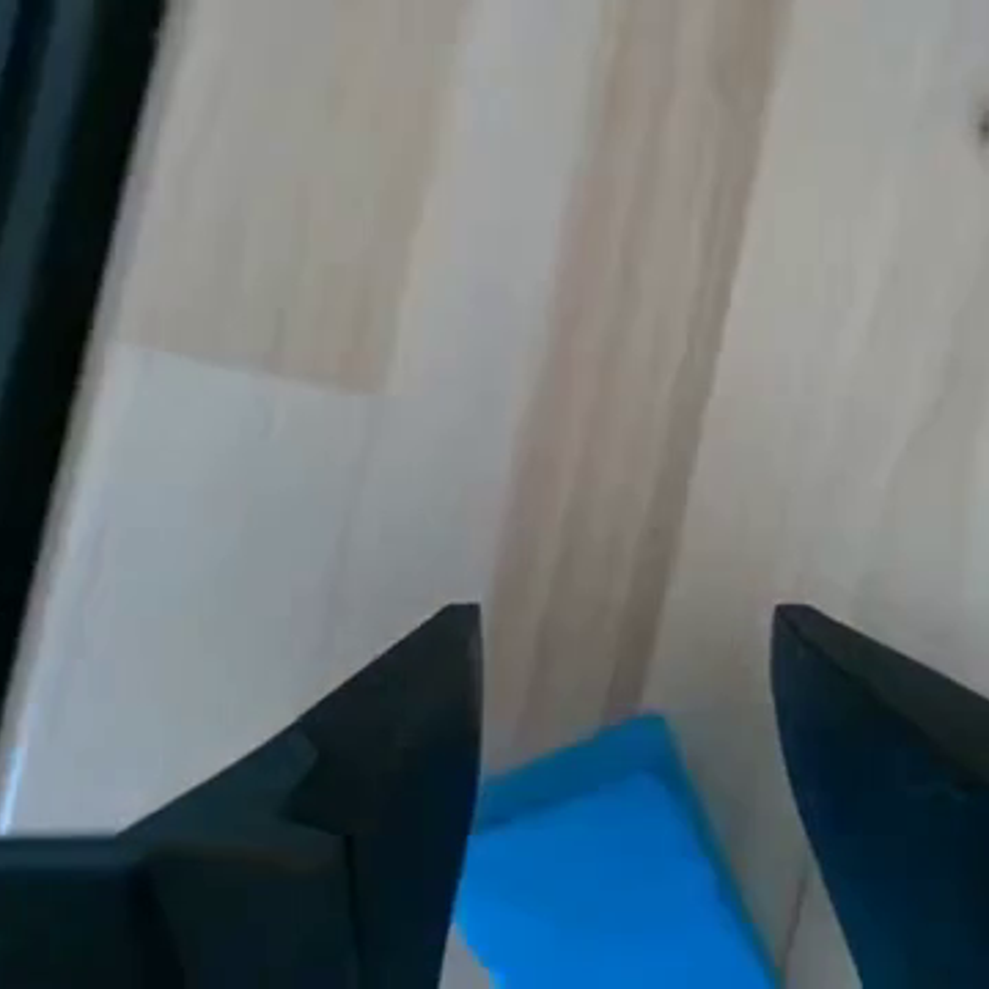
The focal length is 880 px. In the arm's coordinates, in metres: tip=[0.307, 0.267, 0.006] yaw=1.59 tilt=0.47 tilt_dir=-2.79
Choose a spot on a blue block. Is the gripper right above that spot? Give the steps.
Blue block: pixel (594, 842)
Going straight down, the gripper lands at: (640, 637)
Gap right in the picture ≈ -0.004 m
Gap up in the picture ≈ -0.021 m
Picture right, in the arm's axes = (cos(yaw), sin(yaw)) = (cos(1.59), sin(1.59)) = (-0.019, 1.000)
Picture up, in the arm's axes = (-sin(yaw), cos(yaw)) = (-1.000, -0.019)
Move = gap right × picture right + gap up × picture up = -0.004 × (-0.019, 1.000) + (-0.021) × (-1.000, -0.019) = (0.021, -0.004) m
Goal = tip + move = (0.307, 0.267) + (0.021, -0.004) = (0.328, 0.263) m
Length of the move = √(0.021² + (-0.004)²) = 0.021 m
Lined up (within 0.02 m)? 0.021 ≥ 0.02, so no
